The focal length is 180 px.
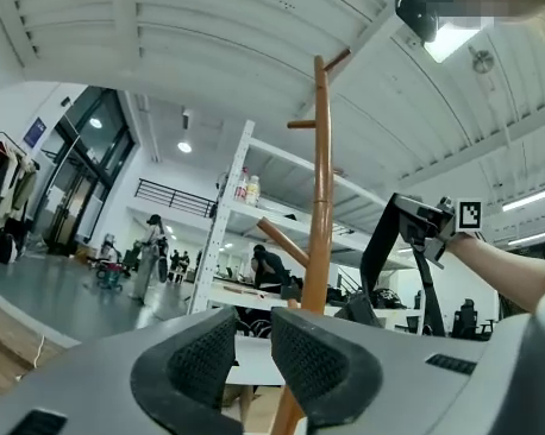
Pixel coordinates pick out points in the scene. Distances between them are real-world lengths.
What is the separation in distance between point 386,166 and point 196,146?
5.555 meters

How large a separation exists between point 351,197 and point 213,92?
5.440 feet

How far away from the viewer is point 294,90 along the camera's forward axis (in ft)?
5.372

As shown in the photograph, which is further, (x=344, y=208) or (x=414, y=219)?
(x=344, y=208)

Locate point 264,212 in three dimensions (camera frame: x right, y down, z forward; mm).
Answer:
(-40, -28, 937)

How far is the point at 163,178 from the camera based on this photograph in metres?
6.294

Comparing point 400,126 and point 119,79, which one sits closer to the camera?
point 119,79

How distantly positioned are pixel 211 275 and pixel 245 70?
1852 mm

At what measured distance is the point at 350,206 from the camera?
1.526m

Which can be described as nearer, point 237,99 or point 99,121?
point 237,99

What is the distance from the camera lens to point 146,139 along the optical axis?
526.5 cm

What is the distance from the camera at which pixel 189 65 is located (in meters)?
1.405

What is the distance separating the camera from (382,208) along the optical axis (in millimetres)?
1443

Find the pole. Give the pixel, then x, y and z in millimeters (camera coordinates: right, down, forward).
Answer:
[320, 216], at (71, -1, 263)

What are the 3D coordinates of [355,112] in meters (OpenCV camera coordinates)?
(0.916, -1.142, 1.747)

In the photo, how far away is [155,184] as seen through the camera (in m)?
6.098

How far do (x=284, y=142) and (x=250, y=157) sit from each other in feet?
3.404

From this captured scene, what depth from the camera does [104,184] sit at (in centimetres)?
408.8
